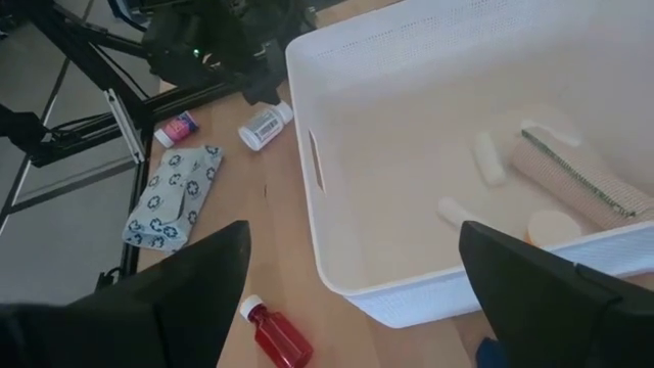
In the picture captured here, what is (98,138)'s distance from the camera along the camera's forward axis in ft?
2.377

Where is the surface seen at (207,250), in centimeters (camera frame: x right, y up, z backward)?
(-2.8, -1.7, -7.9)

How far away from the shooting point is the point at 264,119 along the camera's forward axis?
0.583 metres

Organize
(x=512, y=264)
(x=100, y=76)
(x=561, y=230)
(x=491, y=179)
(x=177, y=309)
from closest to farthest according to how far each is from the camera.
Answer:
(x=177, y=309), (x=512, y=264), (x=561, y=230), (x=491, y=179), (x=100, y=76)

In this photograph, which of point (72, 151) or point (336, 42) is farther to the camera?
point (72, 151)

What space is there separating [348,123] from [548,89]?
0.937 feet

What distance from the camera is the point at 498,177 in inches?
17.29

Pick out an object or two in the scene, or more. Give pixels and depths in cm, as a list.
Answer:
- beige bandage roll (572, 176): 38.1 cm

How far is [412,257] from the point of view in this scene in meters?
0.413

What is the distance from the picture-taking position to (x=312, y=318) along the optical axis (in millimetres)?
407

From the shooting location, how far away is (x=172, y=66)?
1.259 ft

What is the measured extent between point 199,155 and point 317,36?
30.0 cm

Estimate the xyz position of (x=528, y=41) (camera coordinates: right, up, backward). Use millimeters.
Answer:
(252, 172, -404)

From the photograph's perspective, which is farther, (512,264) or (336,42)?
(336,42)

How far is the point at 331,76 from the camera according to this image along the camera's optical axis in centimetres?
43.4

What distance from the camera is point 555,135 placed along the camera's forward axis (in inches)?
17.79

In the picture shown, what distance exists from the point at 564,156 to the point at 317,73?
0.322 m

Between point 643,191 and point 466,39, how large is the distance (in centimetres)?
26.1
